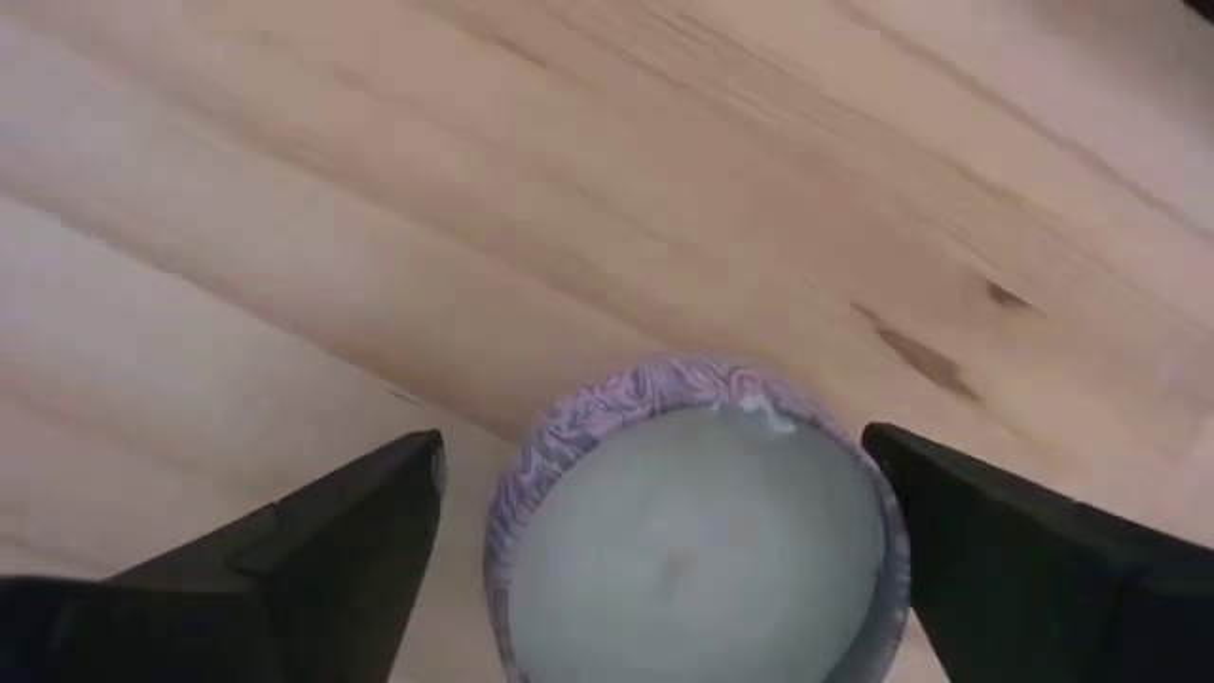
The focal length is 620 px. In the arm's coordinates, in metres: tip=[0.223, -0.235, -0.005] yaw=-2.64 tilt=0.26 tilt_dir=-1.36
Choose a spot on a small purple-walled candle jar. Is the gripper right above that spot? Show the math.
Small purple-walled candle jar: at (693, 520)
Spot straight below the gripper: (662, 450)
Offset right in the image ~ 0.003 m
Offset up in the image ~ -0.007 m
Image right, in the arm's axes = (cos(yaw), sin(yaw)) = (cos(-2.64), sin(-2.64)) = (-0.877, -0.481)
Image up, in the arm's axes = (-sin(yaw), cos(yaw)) = (0.481, -0.877)
Move = offset right * image right + offset up * image up = 0.003 * (-0.877, -0.481) + (-0.007) * (0.481, -0.877) = (-0.006, 0.005) m
Goal = tip + move = (0.223, -0.235) + (-0.006, 0.005) = (0.217, -0.230) m
Length of the move = sqrt((-0.006)**2 + 0.005**2) = 0.008 m
Lined up (within 0.02 m)? 0.008 < 0.02, so yes
